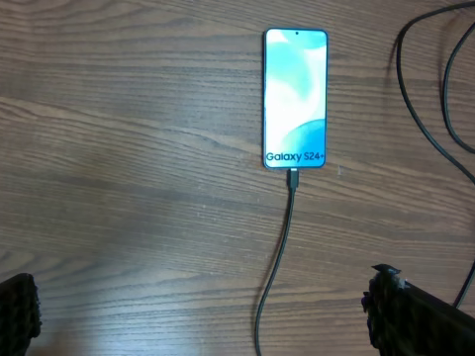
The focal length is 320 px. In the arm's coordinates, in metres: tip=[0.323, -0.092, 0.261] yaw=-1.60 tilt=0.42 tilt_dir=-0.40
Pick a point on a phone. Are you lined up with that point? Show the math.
Phone: pixel (295, 45)
Going straight down, the gripper lands at: (153, 193)
Offset right in the picture ≈ 0.157 m
Offset up in the picture ≈ 0.169 m
Picture right, in the arm's axes = (cos(yaw), sin(yaw)) = (cos(-1.60), sin(-1.60)) = (-0.029, -1.000)
Picture up, in the arm's axes = (-sin(yaw), cos(yaw)) = (1.000, -0.029)
Move = offset right × picture right + offset up × picture up = 0.157 × (-0.029, -1.000) + 0.169 × (1.000, -0.029) = (0.164, -0.162) m
Goal = tip + move = (0.323, -0.092) + (0.164, -0.162) = (0.487, -0.254) m
Distance to move = √(0.164² + (-0.162)²) = 0.231 m
Lined up (within 0.02 m)? 0.231 ≥ 0.02, so no
